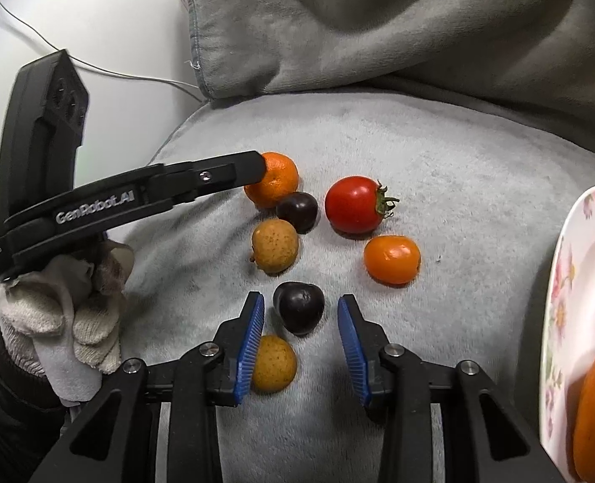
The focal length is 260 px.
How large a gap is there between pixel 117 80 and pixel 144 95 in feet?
0.16

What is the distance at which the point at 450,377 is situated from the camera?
62 millimetres

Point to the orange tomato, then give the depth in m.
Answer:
(392, 260), 0.112 m

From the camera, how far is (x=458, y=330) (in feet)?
0.32

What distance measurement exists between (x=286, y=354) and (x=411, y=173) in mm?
129

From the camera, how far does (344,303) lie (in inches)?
4.25

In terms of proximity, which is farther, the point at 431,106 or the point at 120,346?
the point at 431,106

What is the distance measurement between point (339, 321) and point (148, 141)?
0.33 meters

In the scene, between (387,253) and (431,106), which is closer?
(387,253)

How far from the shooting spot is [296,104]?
0.24m

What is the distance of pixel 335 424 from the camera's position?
3.74 inches

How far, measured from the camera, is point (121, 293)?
0.456 feet

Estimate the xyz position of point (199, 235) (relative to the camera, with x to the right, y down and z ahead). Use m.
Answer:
(-0.074, -0.004, 0.186)

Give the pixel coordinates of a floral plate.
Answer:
[568,289]

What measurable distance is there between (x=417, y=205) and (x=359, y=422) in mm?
119

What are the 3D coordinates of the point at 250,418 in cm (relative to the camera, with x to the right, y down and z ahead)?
(-2.3, 8.9, 10.6)

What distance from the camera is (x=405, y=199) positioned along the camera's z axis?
0.472 feet

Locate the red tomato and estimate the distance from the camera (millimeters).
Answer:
(355, 209), 129 millimeters

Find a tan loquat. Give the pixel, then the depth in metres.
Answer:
[272, 363], 0.104 metres

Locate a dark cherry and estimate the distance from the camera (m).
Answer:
(298, 312), 0.114 m

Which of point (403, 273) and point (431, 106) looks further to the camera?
point (431, 106)

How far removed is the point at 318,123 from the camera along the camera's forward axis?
20.8cm
